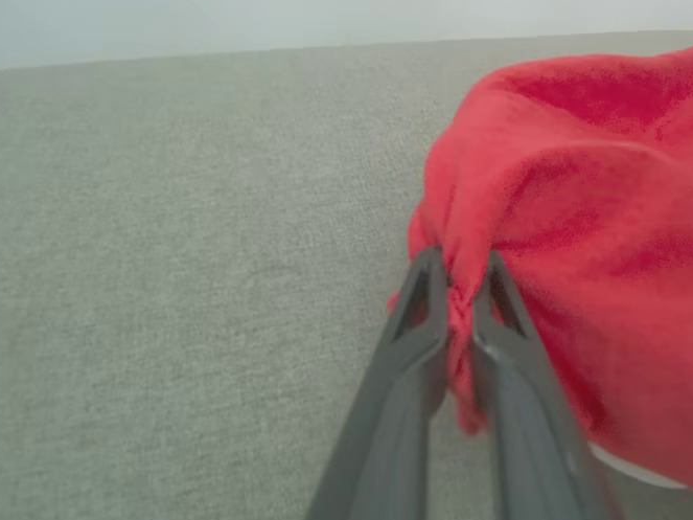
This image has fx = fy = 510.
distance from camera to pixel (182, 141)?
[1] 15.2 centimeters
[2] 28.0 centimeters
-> 2
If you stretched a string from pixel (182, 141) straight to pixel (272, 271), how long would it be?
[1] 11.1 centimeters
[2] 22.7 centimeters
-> 1
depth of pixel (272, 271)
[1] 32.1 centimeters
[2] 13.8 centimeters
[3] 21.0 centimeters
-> 3
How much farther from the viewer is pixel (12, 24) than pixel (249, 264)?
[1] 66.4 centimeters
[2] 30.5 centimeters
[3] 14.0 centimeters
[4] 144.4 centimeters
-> 2
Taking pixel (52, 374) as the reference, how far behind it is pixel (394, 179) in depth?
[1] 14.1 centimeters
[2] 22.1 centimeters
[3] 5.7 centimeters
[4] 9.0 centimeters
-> 3
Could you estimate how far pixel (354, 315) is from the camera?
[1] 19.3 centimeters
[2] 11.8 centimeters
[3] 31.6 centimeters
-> 1
